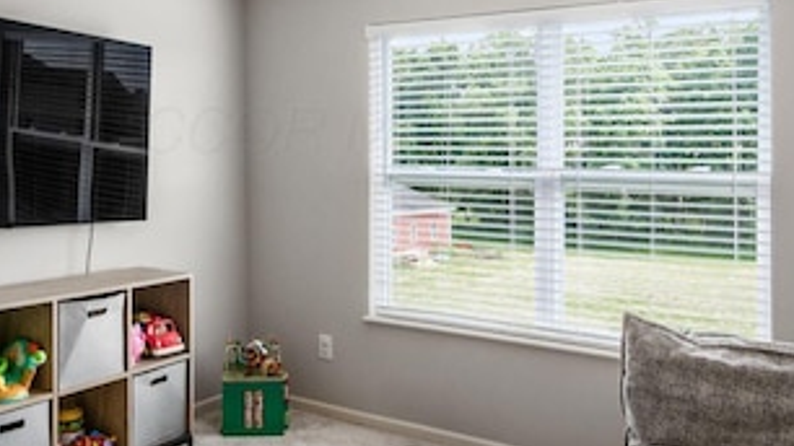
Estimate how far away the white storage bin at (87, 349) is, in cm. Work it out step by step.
Edges: (89, 297), (89, 387)
Actual span ≈ 35.1 cm
Span in pixels = 387 - 297 = 90 px
Focal length ≈ 840 px
Depth = focal length × actual span / span in pixels = 840 × 35.1 / 90 = 327.6 cm
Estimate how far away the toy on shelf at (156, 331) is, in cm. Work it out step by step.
Edges: (134, 338), (185, 338)
Actual span ≈ 22.0 cm
Span in pixels = 185 - 134 = 51 px
Depth = focal length × actual span / span in pixels = 840 × 22.0 / 51 = 362.4 cm
